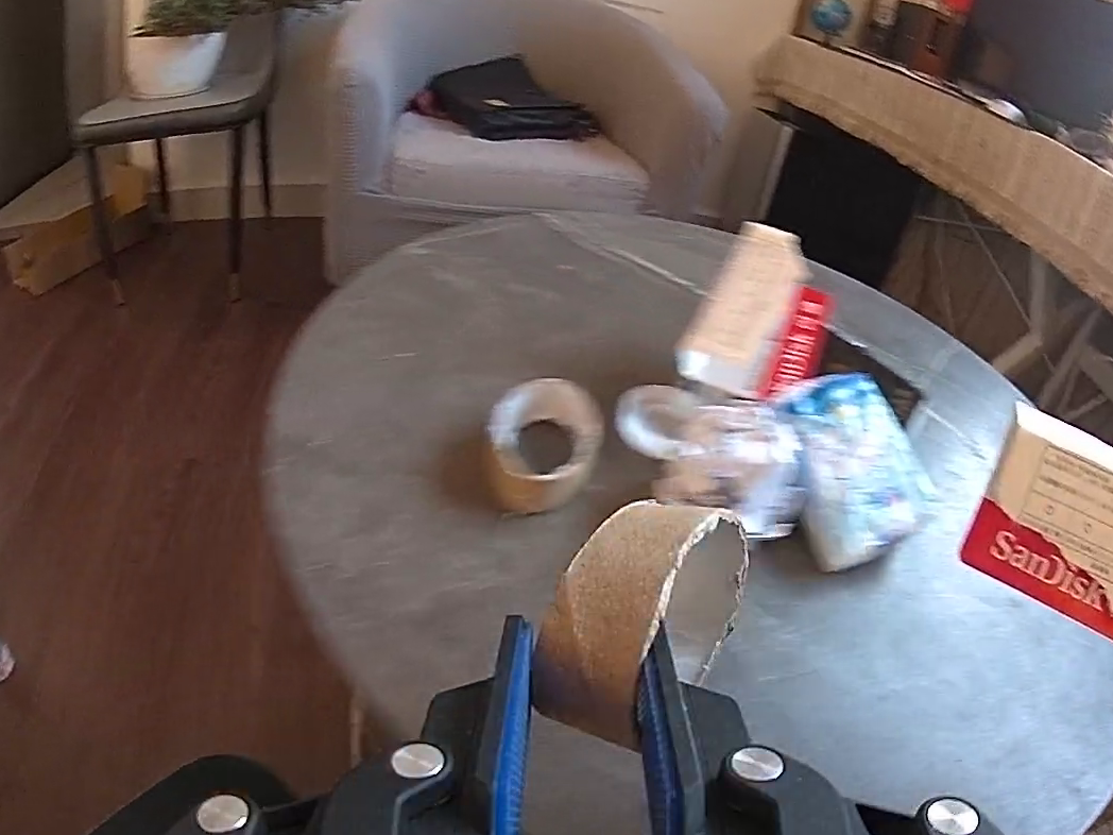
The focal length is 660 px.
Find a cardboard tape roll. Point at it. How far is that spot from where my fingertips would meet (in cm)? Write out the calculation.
Where the fingertips would meet: at (582, 643), depth ≈ 13.1 cm
Cardboard tape roll: at (549, 398), depth ≈ 27.0 cm
Forward = object depth − fingertip depth = 27.0 − 13.1 = 13.9 cm
Right of the fingertips ≈ -1.4 cm
Down from the fingertips ≈ -6.5 cm
Straight-line distance = √(forward² + right² + down²) = √(13.9² + (-1.4)² + (-6.5)²) = 15.4 cm
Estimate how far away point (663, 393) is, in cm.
29.7
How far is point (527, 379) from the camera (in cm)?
30.0
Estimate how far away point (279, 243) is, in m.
1.45
